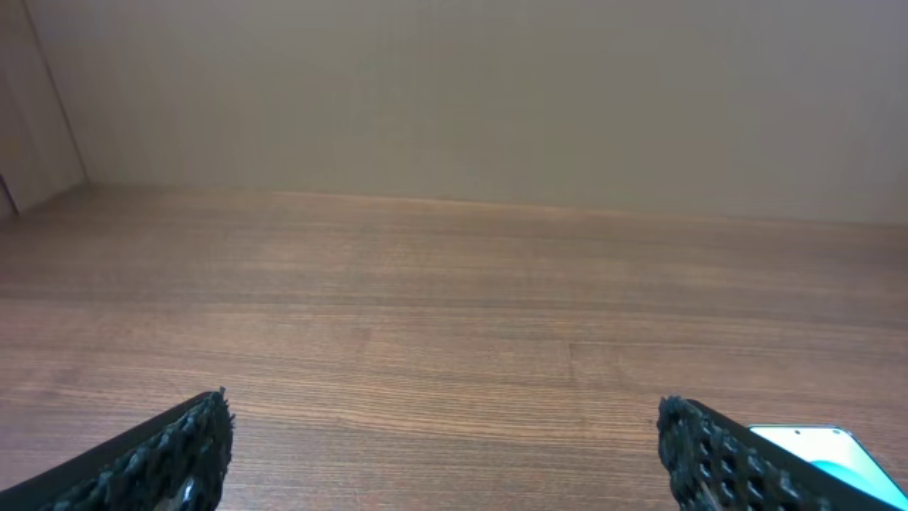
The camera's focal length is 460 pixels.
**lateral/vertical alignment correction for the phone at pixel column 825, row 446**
23.9 cm right and 16.6 cm down.

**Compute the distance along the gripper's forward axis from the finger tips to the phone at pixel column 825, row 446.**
Estimated 13.9 cm.

